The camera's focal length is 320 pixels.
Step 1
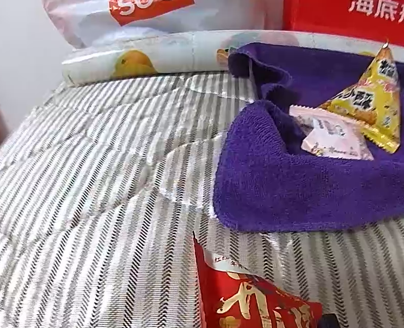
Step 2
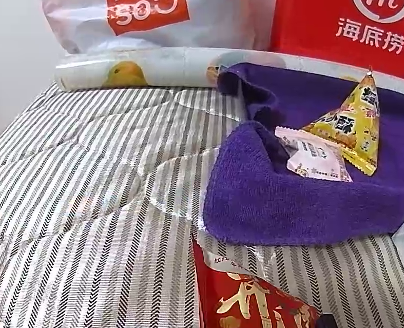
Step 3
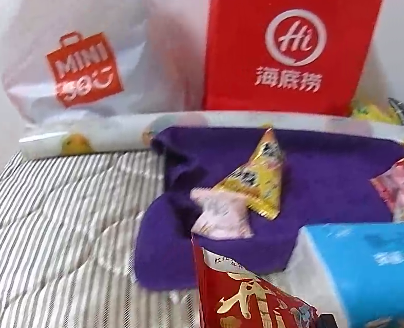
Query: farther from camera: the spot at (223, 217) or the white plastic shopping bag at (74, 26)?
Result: The white plastic shopping bag at (74, 26)
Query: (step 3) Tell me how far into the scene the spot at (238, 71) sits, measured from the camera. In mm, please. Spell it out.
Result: Four hundred thirty-four millimetres
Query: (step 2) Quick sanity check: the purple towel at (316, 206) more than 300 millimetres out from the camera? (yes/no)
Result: No
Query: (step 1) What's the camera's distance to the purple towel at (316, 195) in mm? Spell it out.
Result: One hundred forty-two millimetres
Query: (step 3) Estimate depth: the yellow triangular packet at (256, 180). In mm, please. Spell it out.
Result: Three hundred two millimetres
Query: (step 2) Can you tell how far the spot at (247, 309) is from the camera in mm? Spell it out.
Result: Eighty-four millimetres
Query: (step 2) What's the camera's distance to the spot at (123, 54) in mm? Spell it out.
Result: Three hundred thirty millimetres
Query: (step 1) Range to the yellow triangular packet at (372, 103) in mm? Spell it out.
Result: Two hundred nine millimetres
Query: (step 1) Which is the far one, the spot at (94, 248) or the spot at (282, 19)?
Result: The spot at (282, 19)
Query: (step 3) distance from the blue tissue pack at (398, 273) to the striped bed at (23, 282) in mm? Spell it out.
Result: Two hundred eighty-eight millimetres
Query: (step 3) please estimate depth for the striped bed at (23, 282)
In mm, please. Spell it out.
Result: Two hundred twenty-five millimetres
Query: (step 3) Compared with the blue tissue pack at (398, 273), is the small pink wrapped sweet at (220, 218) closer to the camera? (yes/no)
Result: No
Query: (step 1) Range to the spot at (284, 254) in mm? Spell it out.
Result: One hundred forty-two millimetres
